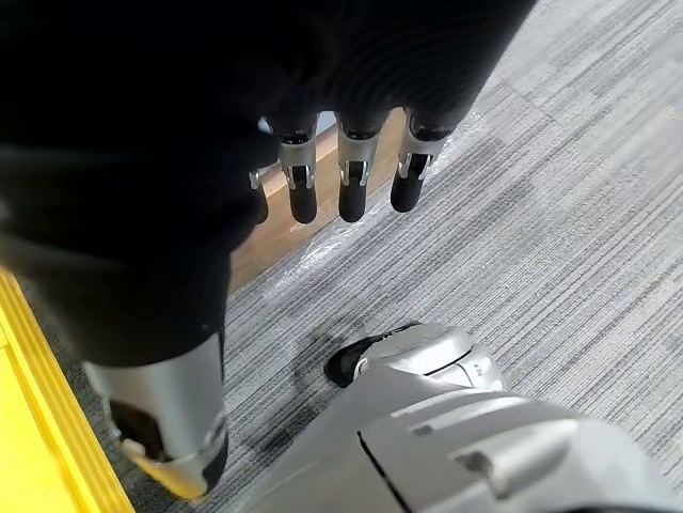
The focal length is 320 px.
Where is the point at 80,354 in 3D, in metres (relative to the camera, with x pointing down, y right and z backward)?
(0.015, -0.045, -0.058)

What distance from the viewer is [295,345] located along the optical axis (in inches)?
21.78

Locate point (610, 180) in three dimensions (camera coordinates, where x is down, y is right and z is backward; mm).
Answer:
(-158, 492, -561)

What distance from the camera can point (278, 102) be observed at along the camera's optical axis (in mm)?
58

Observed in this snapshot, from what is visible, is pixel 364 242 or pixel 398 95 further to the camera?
pixel 364 242

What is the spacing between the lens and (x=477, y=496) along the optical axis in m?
0.107

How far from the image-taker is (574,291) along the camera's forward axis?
1.746 feet

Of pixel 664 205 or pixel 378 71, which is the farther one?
pixel 664 205

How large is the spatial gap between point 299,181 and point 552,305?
0.540 meters

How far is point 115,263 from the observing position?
47 mm

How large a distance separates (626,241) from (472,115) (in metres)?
0.346

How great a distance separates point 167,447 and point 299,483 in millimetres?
90

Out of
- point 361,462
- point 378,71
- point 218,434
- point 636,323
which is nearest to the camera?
point 378,71

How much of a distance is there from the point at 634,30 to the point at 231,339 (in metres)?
0.985

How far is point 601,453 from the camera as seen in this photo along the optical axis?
12.4cm

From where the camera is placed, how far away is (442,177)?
59.7 centimetres

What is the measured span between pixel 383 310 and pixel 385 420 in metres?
0.388

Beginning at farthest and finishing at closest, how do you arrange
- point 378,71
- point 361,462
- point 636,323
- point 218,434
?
point 636,323 → point 361,462 → point 218,434 → point 378,71

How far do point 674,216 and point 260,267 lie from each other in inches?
28.44

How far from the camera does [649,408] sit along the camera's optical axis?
0.483 m

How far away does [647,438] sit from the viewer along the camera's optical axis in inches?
18.65

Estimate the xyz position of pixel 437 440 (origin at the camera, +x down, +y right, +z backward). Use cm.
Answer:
(7.3, 4.5, -13.7)

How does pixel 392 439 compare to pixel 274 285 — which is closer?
pixel 392 439
